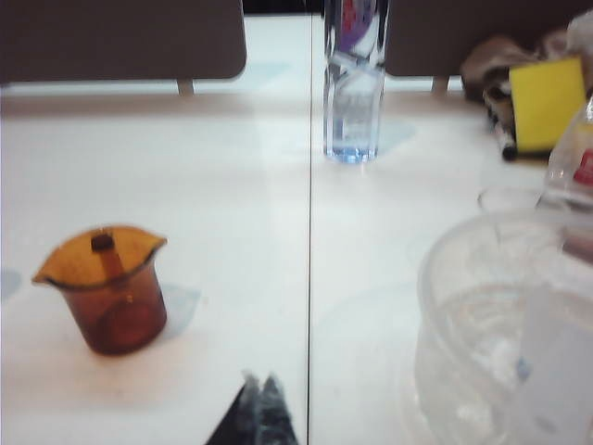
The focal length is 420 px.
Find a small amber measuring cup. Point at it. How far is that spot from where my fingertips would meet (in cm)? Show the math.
Where the fingertips would meet: pixel (262, 385), depth ≈ 9.6 cm
Small amber measuring cup: pixel (102, 269), depth ≈ 26.7 cm
Forward = object depth - fingertip depth = 26.7 - 9.6 = 17.1 cm
Right of the fingertips ≈ -11.7 cm
Down from the fingertips ≈ -0.7 cm
Distance = √(forward² + right² + down²) = √(17.1² + (-11.7)² + (-0.7)²) = 20.7 cm
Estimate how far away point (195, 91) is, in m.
0.682
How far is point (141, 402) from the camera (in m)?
0.229
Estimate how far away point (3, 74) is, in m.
0.642
